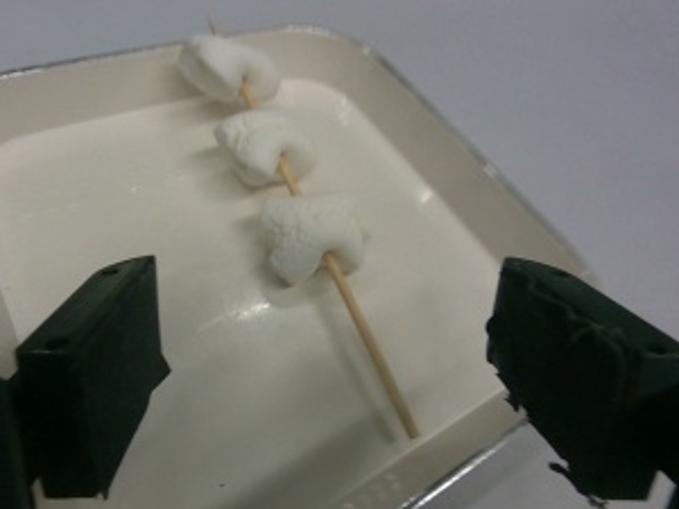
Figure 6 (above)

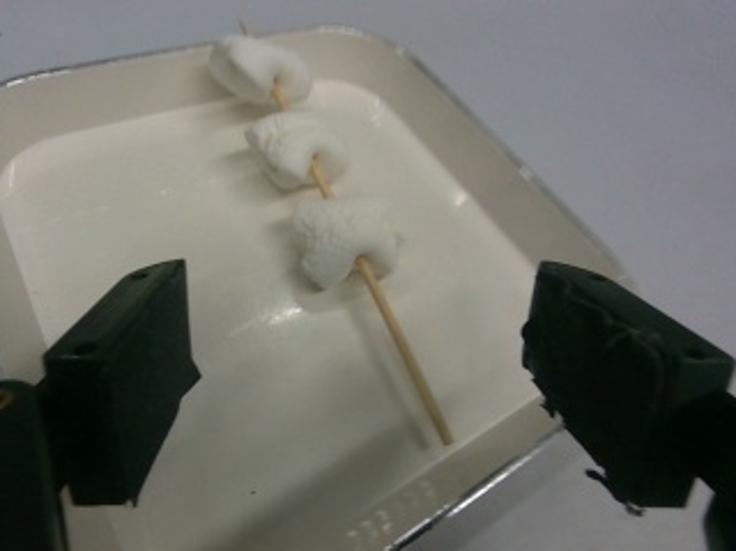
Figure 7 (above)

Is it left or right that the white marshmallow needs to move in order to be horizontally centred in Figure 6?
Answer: Right.
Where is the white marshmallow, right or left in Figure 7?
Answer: Left.
